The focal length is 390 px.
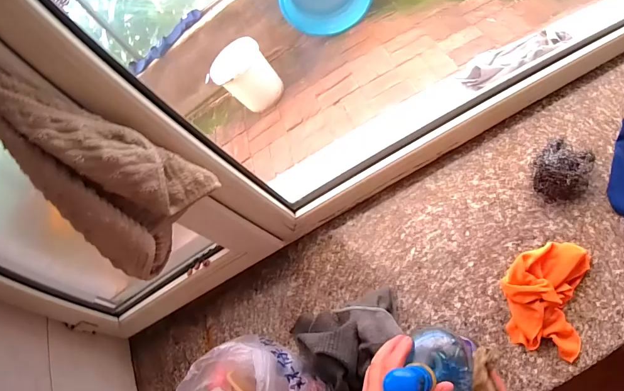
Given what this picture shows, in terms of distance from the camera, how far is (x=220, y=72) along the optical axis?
1.913 meters

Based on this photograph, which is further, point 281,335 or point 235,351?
point 281,335

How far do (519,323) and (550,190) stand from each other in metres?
0.209

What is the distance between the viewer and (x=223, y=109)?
240.7 centimetres

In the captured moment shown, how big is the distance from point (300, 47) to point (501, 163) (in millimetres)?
1874

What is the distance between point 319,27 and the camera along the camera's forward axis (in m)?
2.122

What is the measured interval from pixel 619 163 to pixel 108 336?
3.555 ft

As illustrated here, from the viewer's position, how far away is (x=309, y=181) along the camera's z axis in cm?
71.3

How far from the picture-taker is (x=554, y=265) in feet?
1.499

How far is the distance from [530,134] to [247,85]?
1660 mm

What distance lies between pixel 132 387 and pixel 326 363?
528 millimetres

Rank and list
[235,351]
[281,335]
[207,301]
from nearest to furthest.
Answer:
1. [235,351]
2. [281,335]
3. [207,301]

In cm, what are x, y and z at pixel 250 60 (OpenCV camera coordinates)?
(-34.0, -69.3, 191.9)

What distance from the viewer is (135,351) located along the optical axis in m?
0.822

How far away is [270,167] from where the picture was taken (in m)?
1.951

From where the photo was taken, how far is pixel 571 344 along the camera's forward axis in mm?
418

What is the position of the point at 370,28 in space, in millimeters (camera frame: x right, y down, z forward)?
(305, -948, 2042)

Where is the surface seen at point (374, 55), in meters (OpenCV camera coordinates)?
(0.316, -0.748, 1.952)

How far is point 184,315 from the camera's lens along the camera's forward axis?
79.7 cm

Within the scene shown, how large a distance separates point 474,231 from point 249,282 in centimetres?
43.3

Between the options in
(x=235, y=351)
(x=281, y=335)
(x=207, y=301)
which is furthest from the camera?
(x=207, y=301)

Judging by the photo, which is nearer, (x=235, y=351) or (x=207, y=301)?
(x=235, y=351)
